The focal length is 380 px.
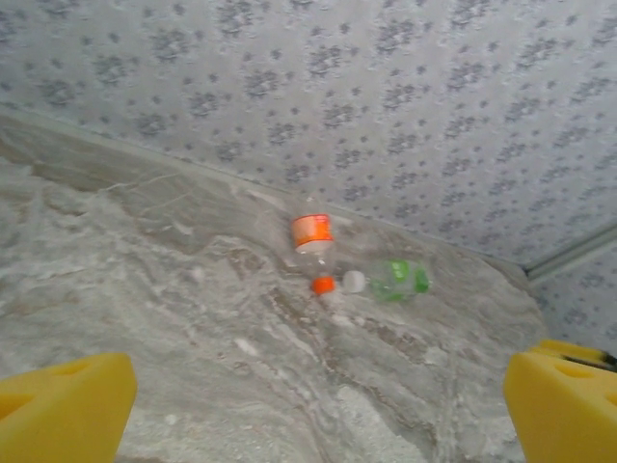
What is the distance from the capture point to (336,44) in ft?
1.483

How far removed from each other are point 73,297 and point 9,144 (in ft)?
0.714

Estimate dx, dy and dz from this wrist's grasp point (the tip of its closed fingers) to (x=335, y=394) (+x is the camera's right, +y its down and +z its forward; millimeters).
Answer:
(27, 176, 397)

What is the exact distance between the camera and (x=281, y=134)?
0.560 metres

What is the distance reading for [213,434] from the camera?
0.398 meters

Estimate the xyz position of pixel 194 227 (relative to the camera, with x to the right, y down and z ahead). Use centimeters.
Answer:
(-16.4, -0.7, 52.1)

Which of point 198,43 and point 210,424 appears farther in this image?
point 198,43

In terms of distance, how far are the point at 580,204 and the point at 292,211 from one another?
1.855 feet

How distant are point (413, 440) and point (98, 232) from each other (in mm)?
487

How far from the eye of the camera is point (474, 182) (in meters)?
0.667

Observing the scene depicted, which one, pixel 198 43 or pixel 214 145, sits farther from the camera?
pixel 214 145

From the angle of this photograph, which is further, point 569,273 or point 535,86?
point 569,273

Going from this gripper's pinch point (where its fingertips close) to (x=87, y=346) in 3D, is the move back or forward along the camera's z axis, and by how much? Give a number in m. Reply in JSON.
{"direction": "forward", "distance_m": 0.292}

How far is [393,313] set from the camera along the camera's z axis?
0.614 metres

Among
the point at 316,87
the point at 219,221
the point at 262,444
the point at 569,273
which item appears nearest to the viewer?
the point at 262,444

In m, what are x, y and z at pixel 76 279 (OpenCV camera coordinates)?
(-0.261, 0.052, 0.413)

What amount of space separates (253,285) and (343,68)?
30.7 cm

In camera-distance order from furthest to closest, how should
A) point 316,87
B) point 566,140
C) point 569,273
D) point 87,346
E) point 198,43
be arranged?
point 569,273
point 566,140
point 316,87
point 198,43
point 87,346

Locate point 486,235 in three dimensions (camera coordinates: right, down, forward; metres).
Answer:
(0.371, 0.008, 0.808)

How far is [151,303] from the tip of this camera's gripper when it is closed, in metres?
0.398

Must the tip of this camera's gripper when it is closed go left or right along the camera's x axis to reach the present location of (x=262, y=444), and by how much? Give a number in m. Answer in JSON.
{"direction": "left", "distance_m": 0.057}

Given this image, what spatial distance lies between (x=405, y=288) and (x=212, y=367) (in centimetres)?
30.5

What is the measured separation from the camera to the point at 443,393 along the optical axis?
577mm

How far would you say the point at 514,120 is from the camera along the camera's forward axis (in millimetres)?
556

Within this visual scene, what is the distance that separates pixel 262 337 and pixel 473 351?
0.393 m

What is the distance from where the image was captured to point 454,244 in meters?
0.832

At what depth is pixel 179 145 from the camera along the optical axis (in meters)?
0.567
